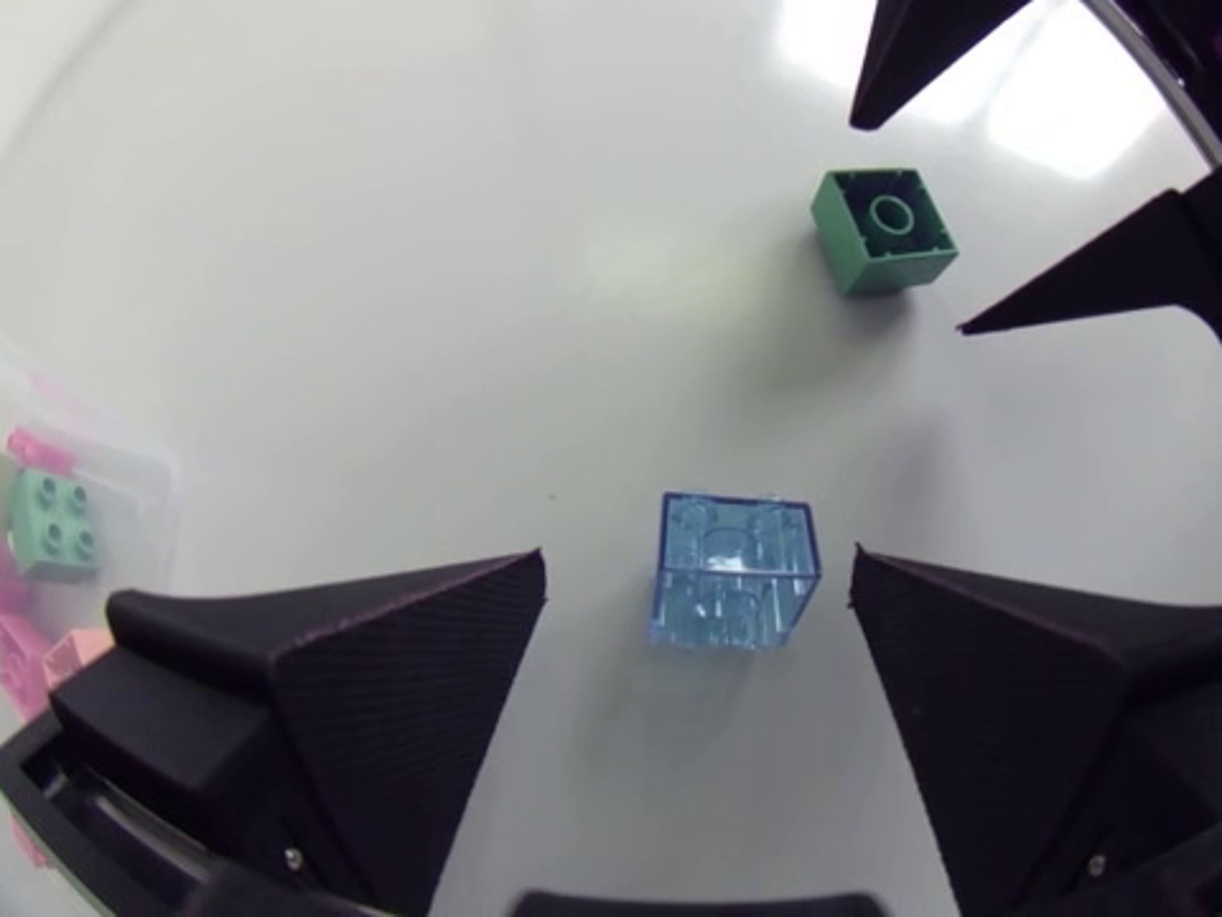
Find a blue brick and give the pixel. Not visible? Then just say "None".

x=739, y=574

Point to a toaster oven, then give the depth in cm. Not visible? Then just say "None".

None

